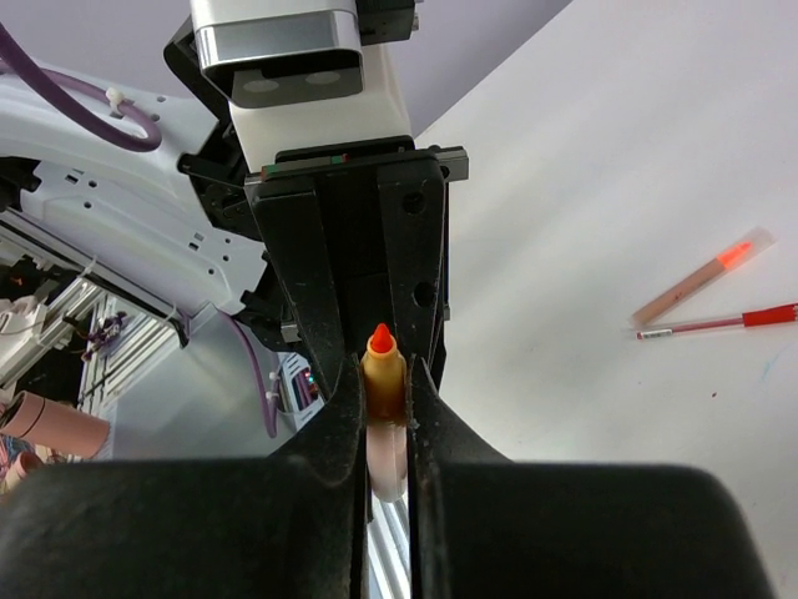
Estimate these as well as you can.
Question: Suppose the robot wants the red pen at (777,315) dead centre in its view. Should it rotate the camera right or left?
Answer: right

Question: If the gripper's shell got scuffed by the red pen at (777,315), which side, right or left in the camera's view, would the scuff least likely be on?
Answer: left

